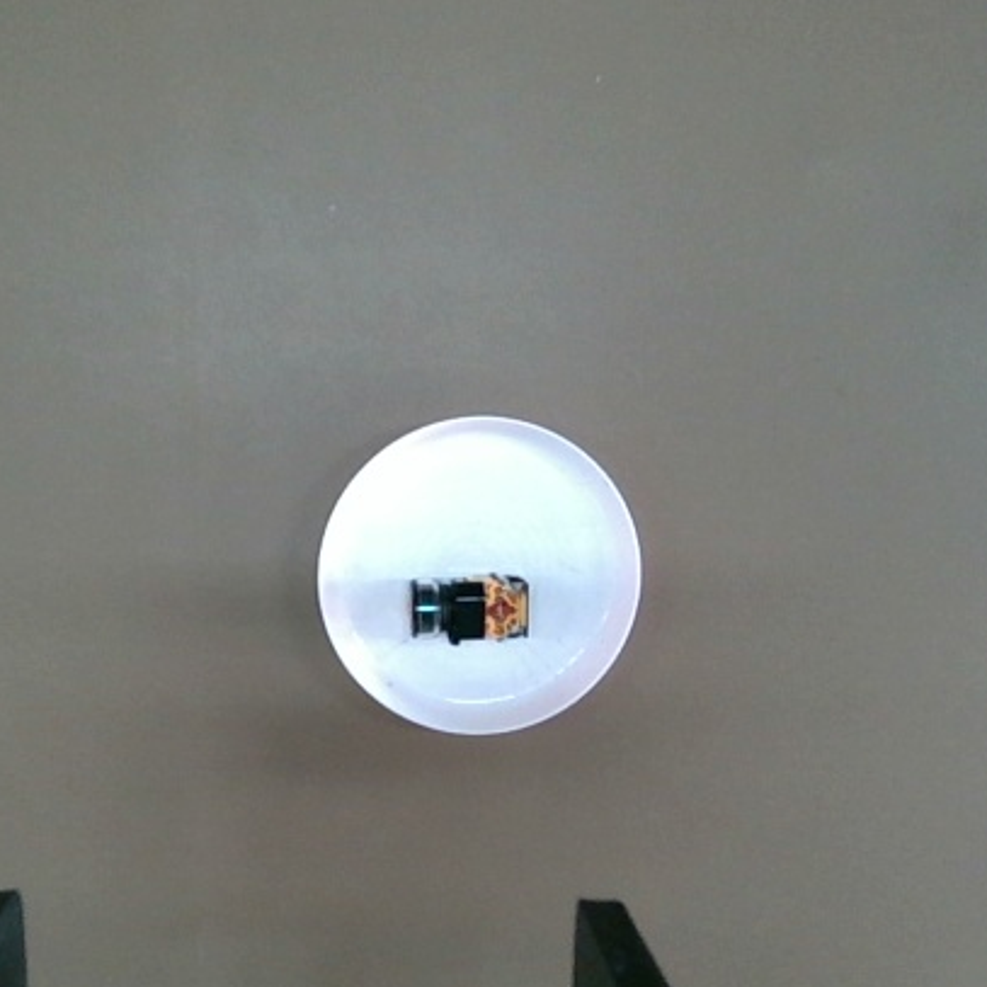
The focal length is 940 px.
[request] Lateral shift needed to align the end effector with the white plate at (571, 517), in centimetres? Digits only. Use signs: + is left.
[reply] -13.0
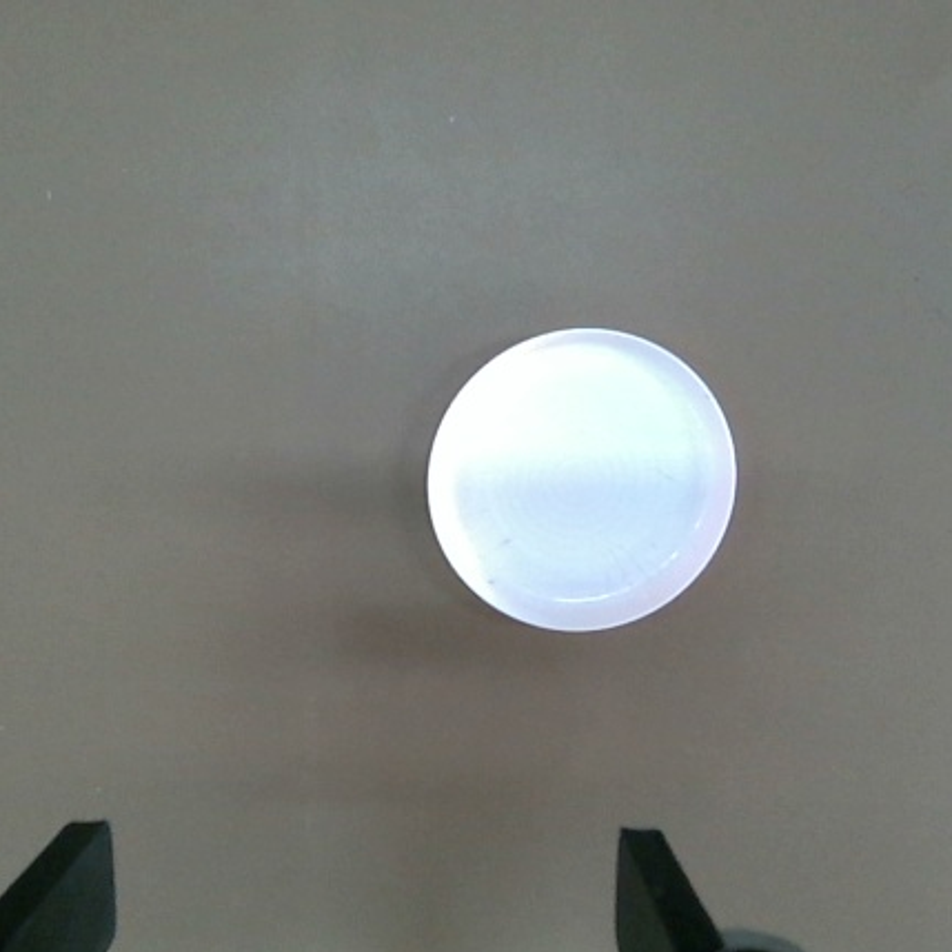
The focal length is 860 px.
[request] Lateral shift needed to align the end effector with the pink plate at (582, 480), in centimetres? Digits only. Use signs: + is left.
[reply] -10.7
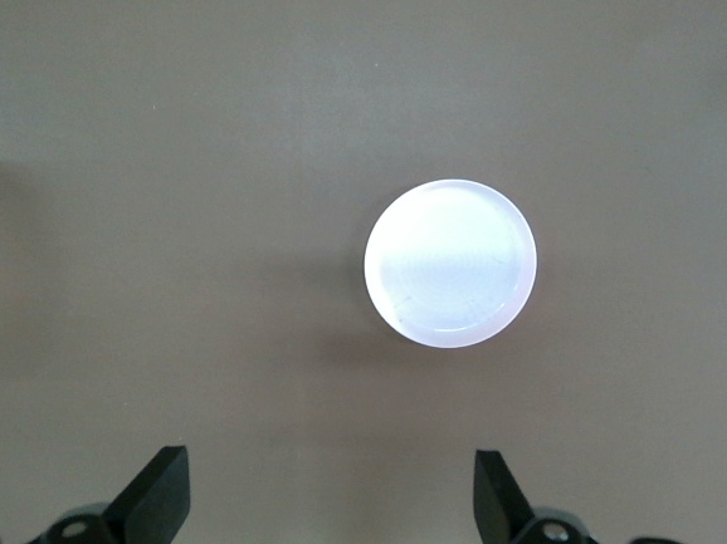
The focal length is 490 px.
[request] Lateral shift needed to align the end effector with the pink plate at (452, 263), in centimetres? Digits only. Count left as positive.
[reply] -10.6
